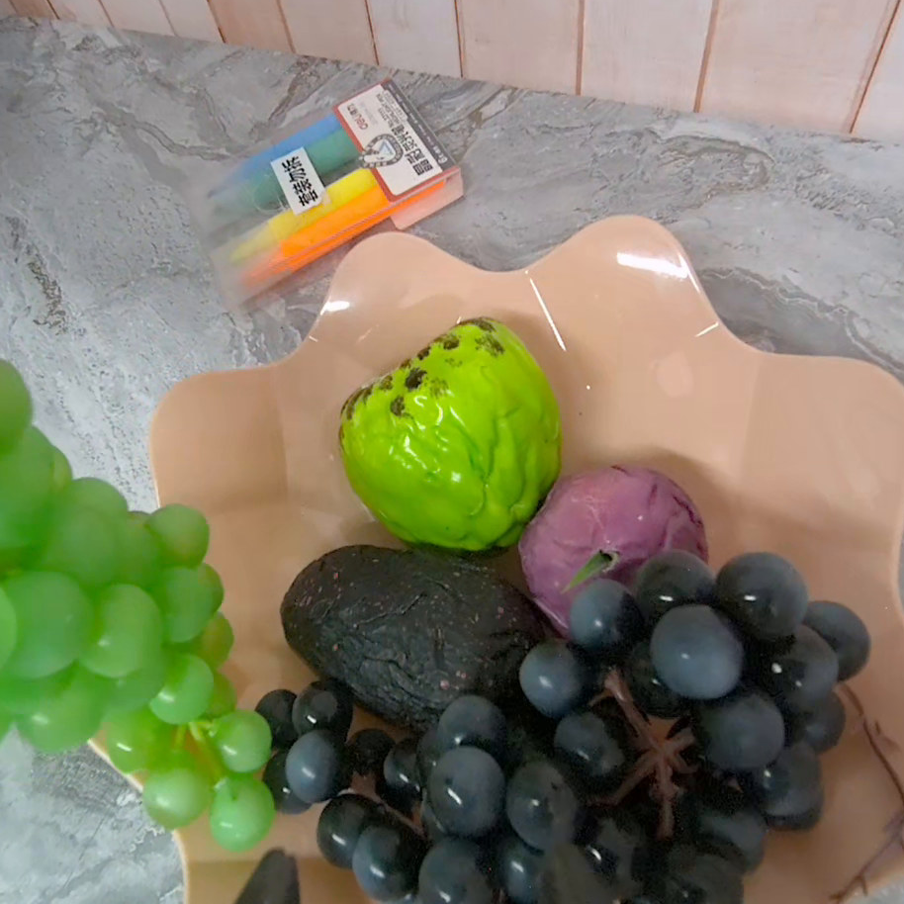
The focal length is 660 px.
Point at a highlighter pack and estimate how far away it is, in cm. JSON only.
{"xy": [356, 167], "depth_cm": 35.4}
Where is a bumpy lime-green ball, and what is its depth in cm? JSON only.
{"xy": [449, 431], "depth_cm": 20.1}
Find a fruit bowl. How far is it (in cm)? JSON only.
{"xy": [785, 439], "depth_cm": 21.0}
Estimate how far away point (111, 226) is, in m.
0.41
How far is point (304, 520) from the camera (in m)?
0.27
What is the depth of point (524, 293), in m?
0.26
